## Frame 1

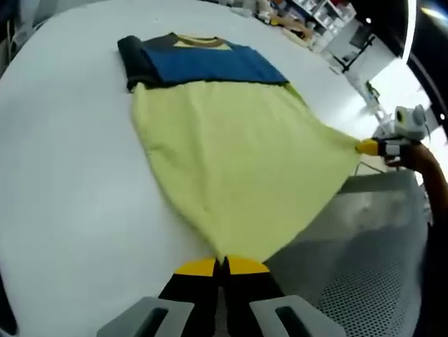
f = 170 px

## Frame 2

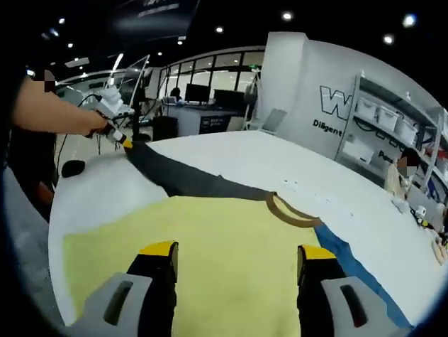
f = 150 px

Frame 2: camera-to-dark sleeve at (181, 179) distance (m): 0.340
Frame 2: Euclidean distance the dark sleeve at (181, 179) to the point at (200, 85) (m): 2.776
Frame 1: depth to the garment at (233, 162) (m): 0.198
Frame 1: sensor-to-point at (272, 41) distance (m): 0.599
